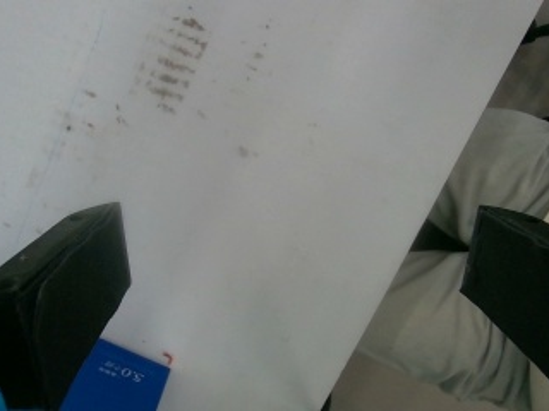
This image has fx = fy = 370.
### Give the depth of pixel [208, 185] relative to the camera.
Approximately 29.7 centimeters

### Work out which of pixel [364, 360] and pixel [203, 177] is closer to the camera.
Pixel [203, 177]

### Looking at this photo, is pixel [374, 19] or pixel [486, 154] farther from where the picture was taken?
Pixel [486, 154]

